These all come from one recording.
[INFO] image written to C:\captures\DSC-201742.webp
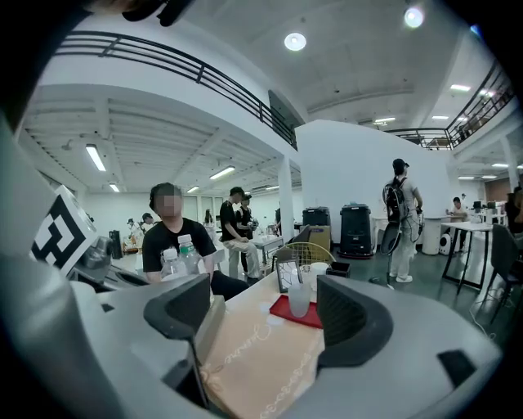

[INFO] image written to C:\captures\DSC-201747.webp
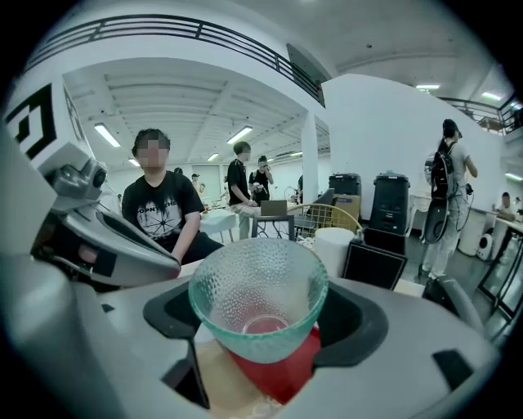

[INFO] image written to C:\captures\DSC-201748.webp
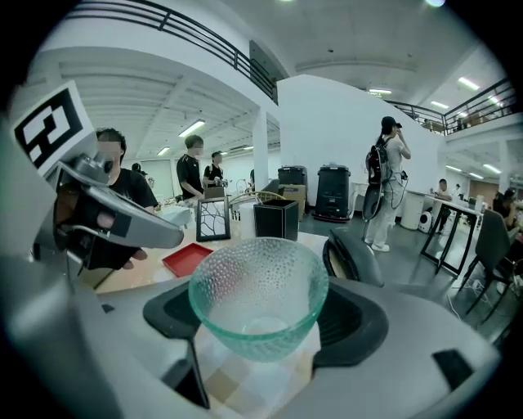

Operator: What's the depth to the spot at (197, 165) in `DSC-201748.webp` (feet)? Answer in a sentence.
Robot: It's roughly 4.9 ft from the lens.
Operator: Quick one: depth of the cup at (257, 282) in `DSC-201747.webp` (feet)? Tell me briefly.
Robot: 0.3 ft, roughly.
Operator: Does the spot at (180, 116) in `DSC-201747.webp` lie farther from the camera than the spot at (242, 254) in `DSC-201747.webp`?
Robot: Yes
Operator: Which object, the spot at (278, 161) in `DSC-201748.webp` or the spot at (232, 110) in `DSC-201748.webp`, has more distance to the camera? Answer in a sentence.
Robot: The spot at (278, 161) in `DSC-201748.webp` is deeper.
